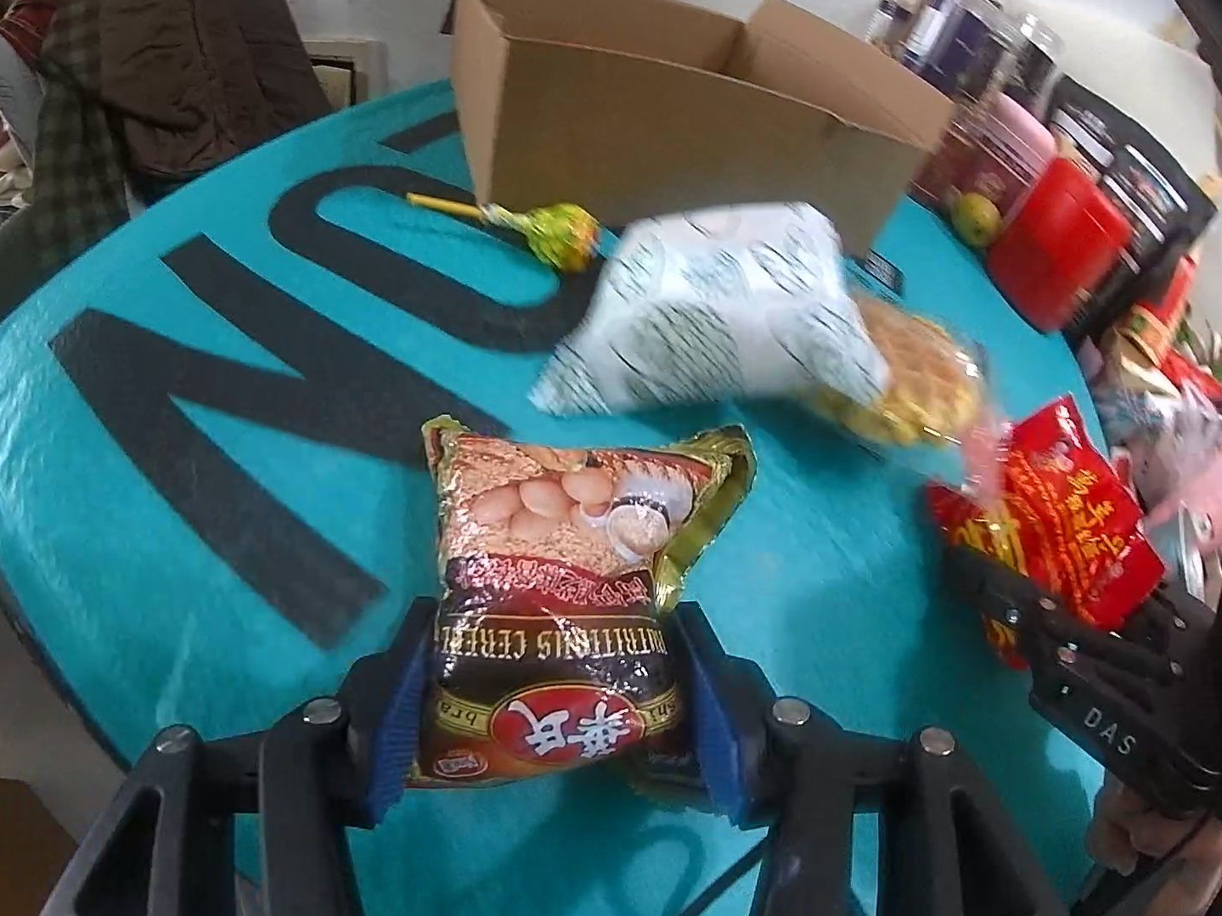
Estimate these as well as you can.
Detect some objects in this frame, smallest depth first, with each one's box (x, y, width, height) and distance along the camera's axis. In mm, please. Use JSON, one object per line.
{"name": "white patterned packet", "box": [530, 204, 360, 210], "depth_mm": 134}
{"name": "clear wrapped cracker", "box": [811, 295, 178, 151], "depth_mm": 139}
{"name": "yellow lollipop", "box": [407, 194, 205, 79], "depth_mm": 182}

